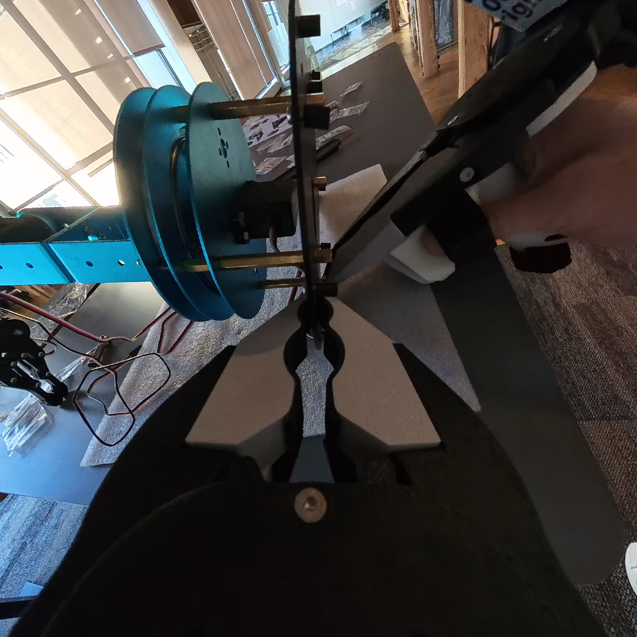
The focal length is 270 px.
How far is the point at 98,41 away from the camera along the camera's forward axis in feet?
12.409

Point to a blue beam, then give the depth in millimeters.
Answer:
(69, 263), 129 millimeters

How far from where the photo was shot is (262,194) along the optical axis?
0.127m

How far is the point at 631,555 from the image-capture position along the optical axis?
70.2 cm

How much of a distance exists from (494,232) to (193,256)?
0.489 feet

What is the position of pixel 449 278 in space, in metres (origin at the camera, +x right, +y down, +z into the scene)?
(0.090, -0.027, 0.183)

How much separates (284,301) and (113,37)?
20.852 feet

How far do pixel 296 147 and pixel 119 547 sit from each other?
0.352 feet

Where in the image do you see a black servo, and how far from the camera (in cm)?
[265,210], 12.2 cm

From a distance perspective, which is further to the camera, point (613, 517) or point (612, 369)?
point (612, 369)

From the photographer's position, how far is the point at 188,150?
0.298 feet

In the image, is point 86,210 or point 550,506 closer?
point 550,506

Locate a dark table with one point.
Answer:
[379, 86]

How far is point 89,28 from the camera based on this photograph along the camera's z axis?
3.688 m

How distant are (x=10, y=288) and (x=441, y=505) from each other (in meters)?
3.108

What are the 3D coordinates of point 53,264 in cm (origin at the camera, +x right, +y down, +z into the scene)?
(-13.0, -2.7, 13.1)

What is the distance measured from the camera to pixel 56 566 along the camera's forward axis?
1307 mm

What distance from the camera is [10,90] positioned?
2.885m

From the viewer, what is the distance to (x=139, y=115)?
9.4 cm

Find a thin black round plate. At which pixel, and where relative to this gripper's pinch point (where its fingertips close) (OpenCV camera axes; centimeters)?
(303, 172), offset (-0.5, -3.5, -6.1)

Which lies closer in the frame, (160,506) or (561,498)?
(160,506)
